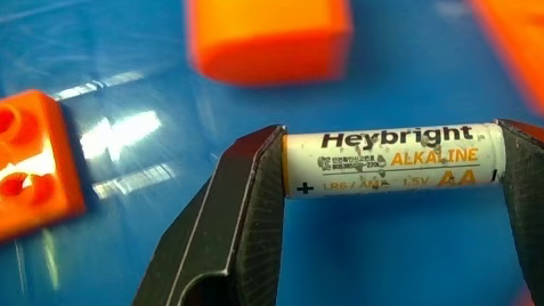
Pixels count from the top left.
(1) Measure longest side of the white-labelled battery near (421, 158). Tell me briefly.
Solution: It comes to about 1.8 in.
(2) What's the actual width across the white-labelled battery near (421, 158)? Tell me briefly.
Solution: The white-labelled battery near (421, 158): about 0.5 in.
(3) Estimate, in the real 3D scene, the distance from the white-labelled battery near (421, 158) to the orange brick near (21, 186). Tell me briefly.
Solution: It's about 3.7 in.
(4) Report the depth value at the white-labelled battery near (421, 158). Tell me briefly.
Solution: It's about 3.8 in away.
